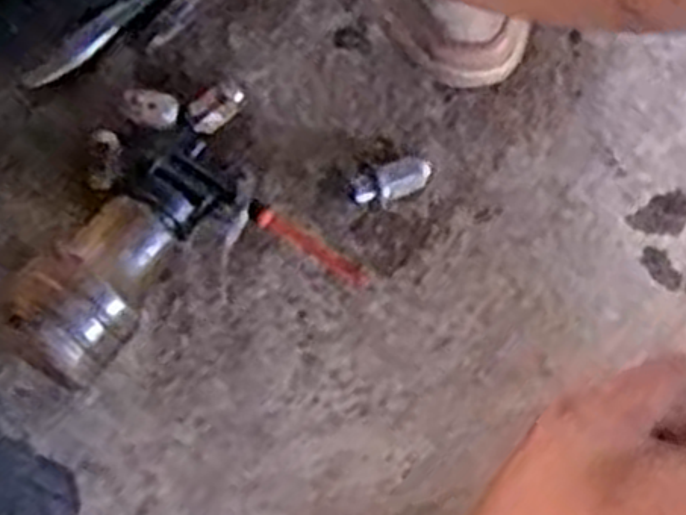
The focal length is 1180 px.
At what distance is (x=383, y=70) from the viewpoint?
729mm

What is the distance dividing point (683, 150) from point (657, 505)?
50.1cm

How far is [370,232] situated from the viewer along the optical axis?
2.306 ft

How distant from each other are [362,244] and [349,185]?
37 mm

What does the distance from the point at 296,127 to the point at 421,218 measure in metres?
0.097

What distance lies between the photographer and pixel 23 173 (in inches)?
28.99

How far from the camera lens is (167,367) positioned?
2.289 feet

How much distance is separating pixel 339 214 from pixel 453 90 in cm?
10.4

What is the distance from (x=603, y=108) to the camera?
709mm

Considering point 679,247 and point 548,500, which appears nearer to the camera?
point 548,500

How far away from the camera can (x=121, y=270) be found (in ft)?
2.167

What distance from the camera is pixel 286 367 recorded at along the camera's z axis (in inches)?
27.18

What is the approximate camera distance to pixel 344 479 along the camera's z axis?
2.211ft

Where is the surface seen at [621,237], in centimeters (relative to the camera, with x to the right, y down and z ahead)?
(16.4, -1.2, 68.4)

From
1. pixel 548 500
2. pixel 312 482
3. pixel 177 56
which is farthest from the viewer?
pixel 177 56

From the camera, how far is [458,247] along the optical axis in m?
0.696

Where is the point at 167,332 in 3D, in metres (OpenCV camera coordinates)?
(-0.101, 0.043, 0.701)

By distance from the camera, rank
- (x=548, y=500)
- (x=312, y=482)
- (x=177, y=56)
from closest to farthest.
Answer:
1. (x=548, y=500)
2. (x=312, y=482)
3. (x=177, y=56)

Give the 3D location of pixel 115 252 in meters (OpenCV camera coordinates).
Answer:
(-0.123, -0.003, 0.662)

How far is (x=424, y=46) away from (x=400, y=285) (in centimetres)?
14.1

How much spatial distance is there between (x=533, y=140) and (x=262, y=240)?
0.174 metres

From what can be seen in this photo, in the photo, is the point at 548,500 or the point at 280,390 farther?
the point at 280,390

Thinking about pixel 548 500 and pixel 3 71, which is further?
pixel 3 71
